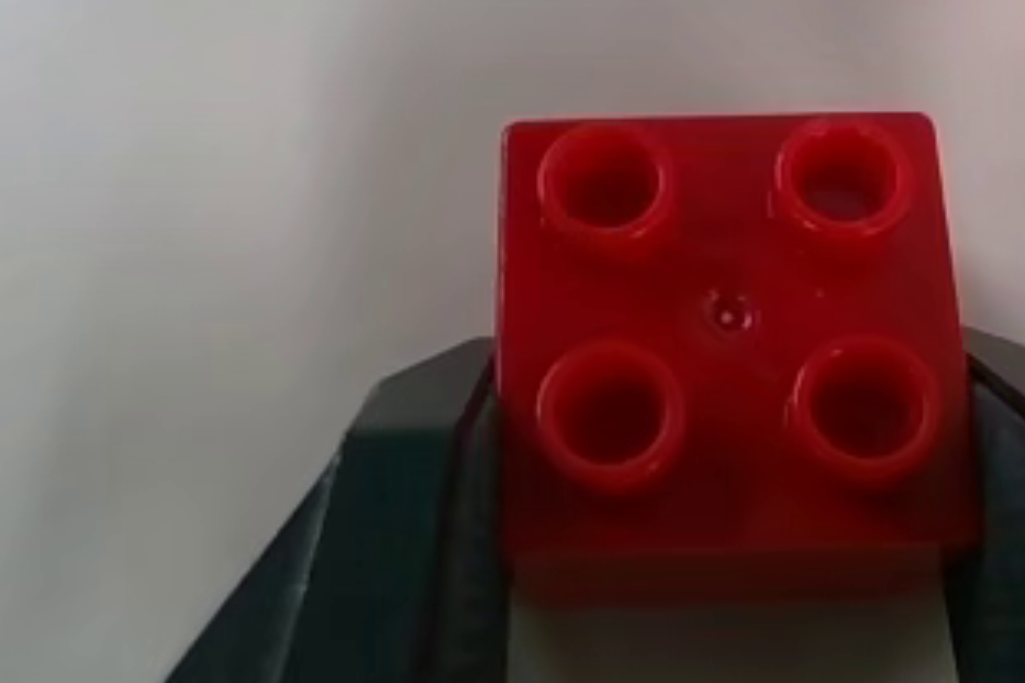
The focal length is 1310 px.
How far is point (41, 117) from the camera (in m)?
0.122
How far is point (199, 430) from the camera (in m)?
0.108
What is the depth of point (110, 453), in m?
0.108
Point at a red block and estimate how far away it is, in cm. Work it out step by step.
Location: (726, 295)
Endpoints: (497, 365), (959, 353)
Size in the image = √((959 − 497)² + (365 − 353)²) = 462 px
True size ≈ 2.9 cm
Distance = focal length × true size ÷ size in the image = 1310 × 2.9 ÷ 462 = 8.2 cm
